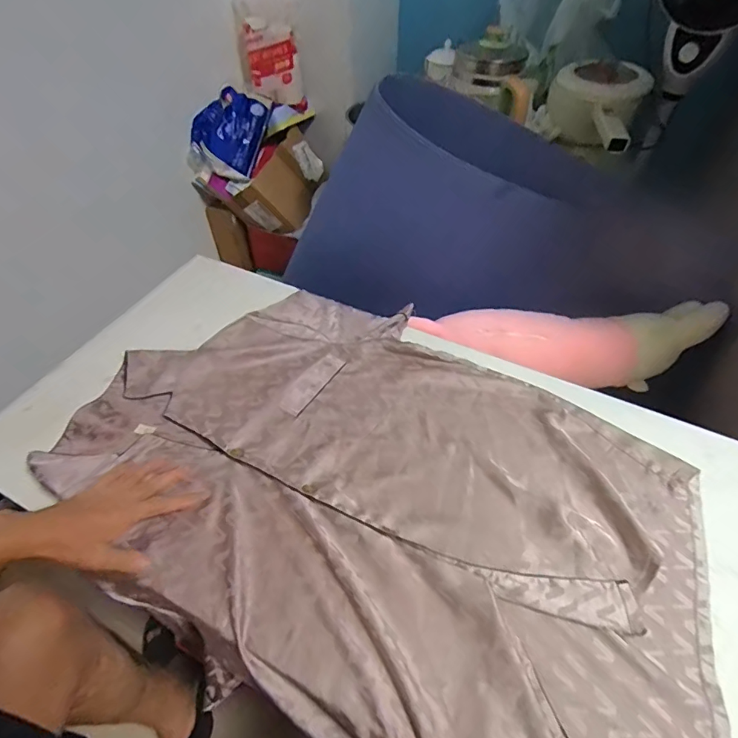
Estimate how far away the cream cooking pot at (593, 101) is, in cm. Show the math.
Edge pixels: (548, 92), (651, 91)
Physical size ≈ 21.3 cm
Size in the image = √((651 - 548)² + (92 - 91)²) = 103 px
Focal length ≈ 460 px
Depth = focal length · physical size / size in the image = 460 · 21.3 / 103 = 95.1 cm
